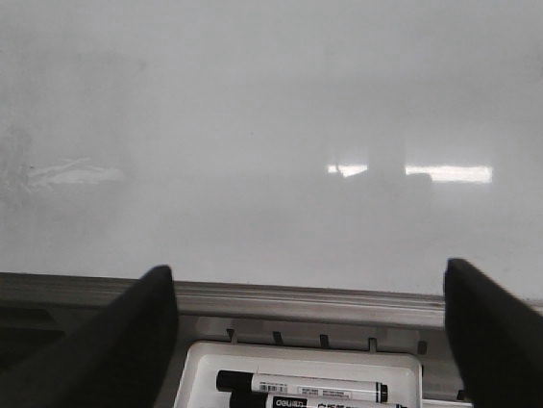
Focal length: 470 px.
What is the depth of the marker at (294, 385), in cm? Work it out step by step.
Real size ≈ 14.4 cm
Edges: (216, 380), (388, 393)
Apparent size = √((388 − 216)² + (393 − 380)²) = 172 px
Depth = focal length × real size / apparent size = 470 × 14.4 / 172 = 39.3 cm
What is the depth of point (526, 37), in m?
0.251
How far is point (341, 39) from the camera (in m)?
0.267
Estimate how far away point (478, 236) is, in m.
0.262
